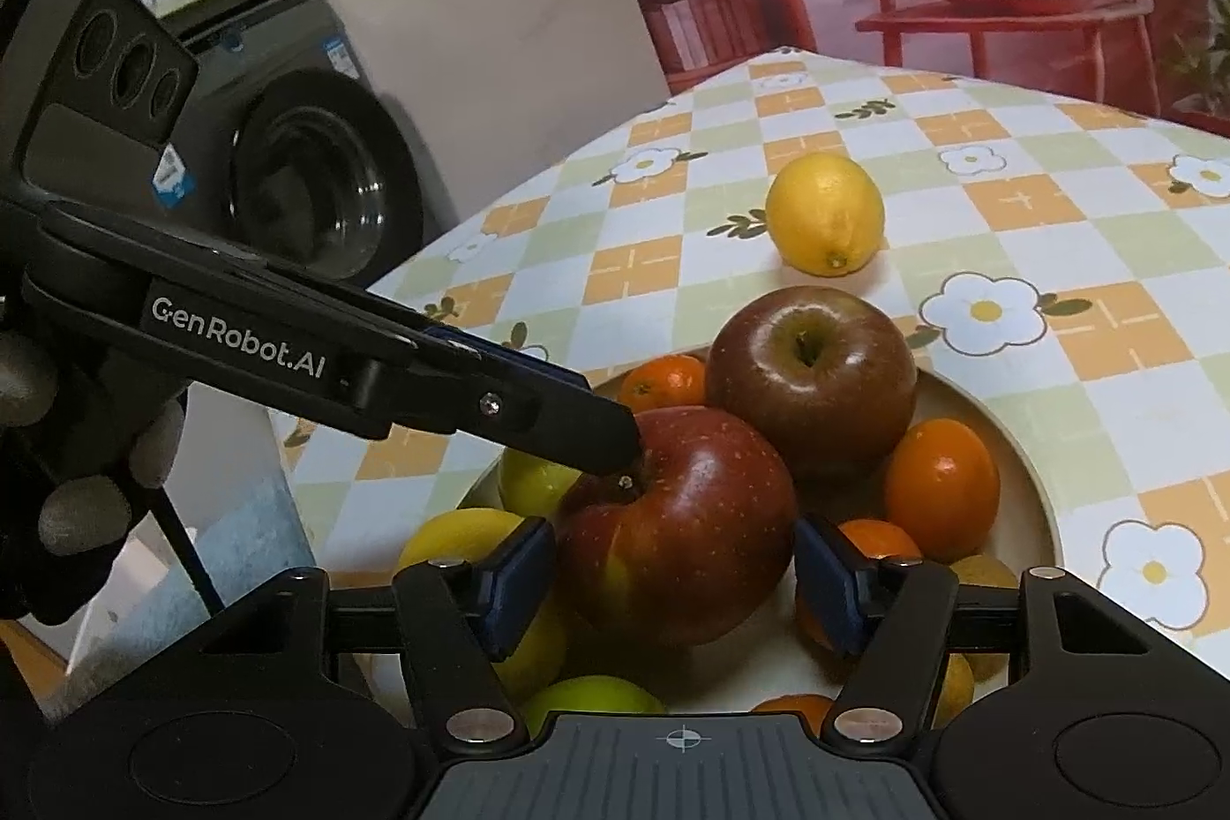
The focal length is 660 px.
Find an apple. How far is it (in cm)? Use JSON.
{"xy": [669, 552], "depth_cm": 12.8}
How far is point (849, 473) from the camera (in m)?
0.187
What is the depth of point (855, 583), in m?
0.103
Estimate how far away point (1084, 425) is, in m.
0.203
